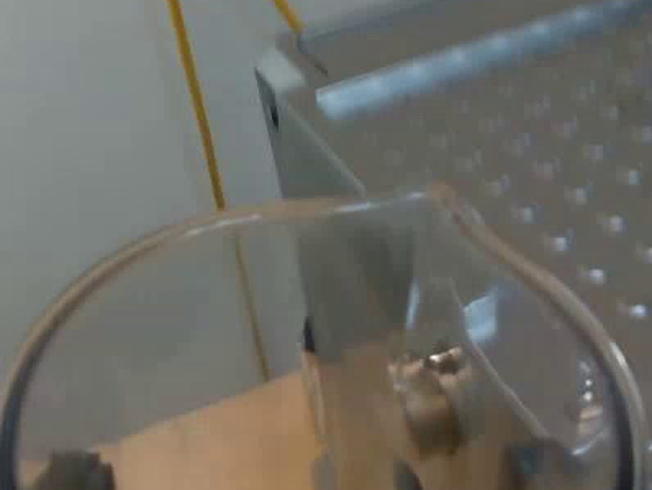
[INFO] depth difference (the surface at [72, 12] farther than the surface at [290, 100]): 64.0 cm
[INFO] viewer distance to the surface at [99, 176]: 110.6 cm
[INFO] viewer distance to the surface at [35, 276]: 112.1 cm
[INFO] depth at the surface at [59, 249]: 111.8 cm
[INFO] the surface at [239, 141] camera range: 113.5 cm
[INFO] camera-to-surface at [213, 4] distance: 108.0 cm
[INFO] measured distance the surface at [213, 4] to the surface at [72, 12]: 14.9 cm
